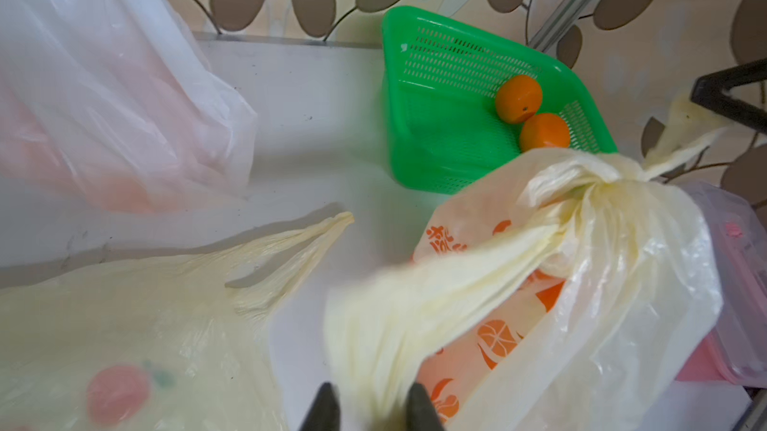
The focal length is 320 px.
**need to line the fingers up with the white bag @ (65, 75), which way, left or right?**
left

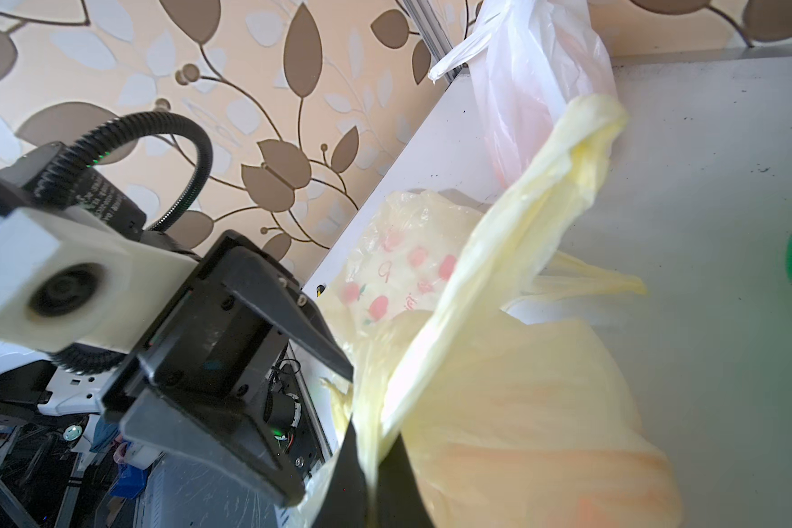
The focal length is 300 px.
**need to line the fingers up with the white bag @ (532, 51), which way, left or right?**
right

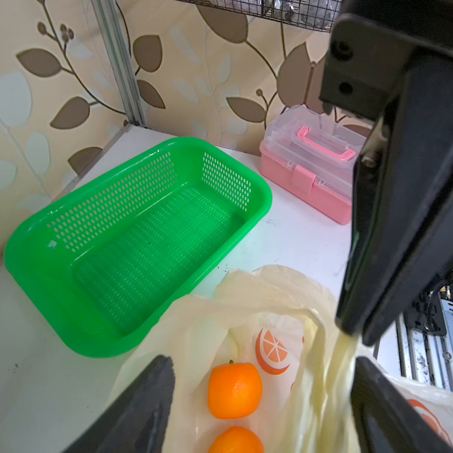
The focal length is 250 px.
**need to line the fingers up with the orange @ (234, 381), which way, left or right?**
left

